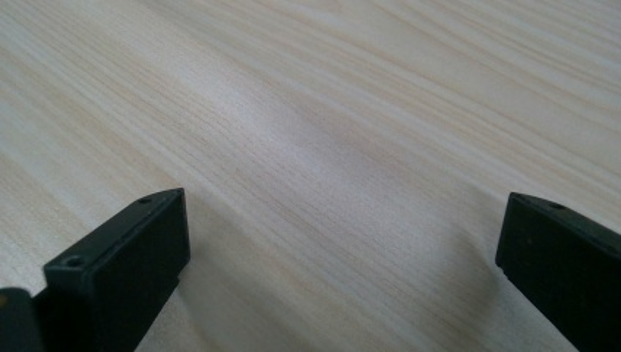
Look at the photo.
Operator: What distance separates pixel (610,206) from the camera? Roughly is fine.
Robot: 4in
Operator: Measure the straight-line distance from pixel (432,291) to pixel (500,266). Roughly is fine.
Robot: 1in
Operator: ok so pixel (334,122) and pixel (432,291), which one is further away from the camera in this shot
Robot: pixel (334,122)
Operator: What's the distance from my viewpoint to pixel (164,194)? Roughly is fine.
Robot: 3in
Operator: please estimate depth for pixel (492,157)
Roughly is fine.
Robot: 5in
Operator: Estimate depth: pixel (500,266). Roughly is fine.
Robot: 4in
